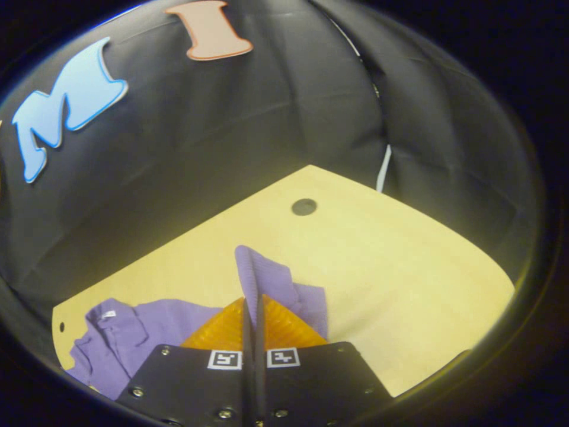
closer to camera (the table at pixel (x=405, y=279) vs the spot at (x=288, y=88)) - the table at pixel (x=405, y=279)
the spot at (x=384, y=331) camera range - 161 mm
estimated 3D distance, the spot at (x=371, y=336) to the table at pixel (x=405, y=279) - 97 mm
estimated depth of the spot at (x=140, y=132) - 263 mm
